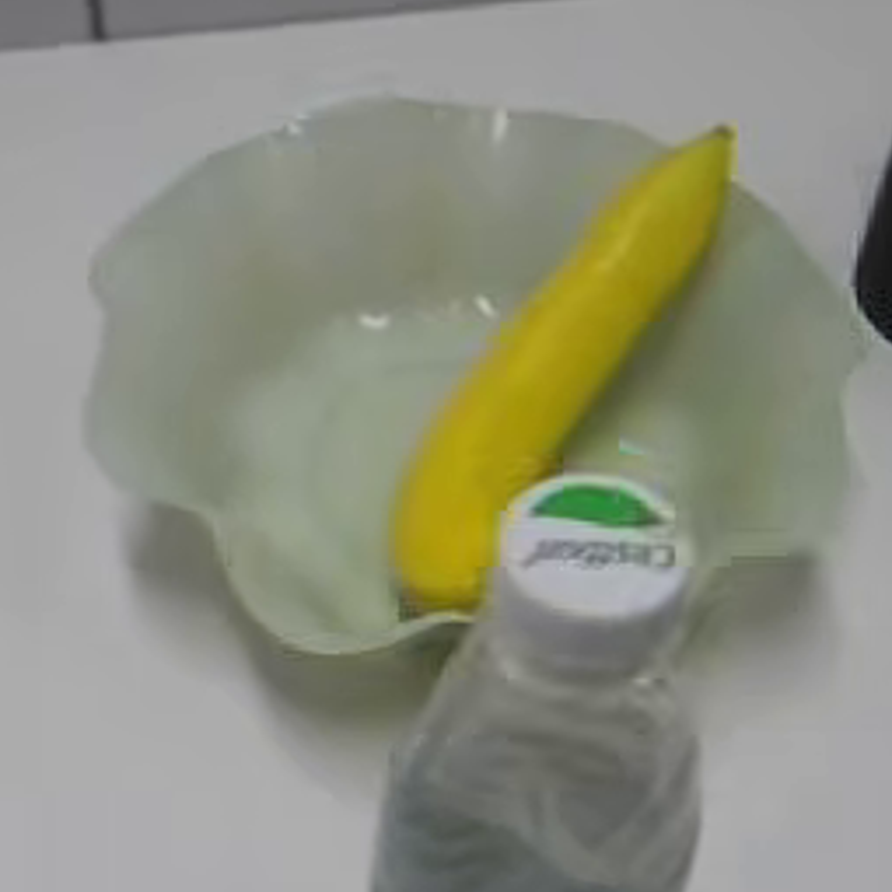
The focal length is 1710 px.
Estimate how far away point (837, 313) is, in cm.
48.3
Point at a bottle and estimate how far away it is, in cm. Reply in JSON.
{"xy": [543, 806], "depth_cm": 28.9}
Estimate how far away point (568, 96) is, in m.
0.627
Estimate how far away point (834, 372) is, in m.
0.471
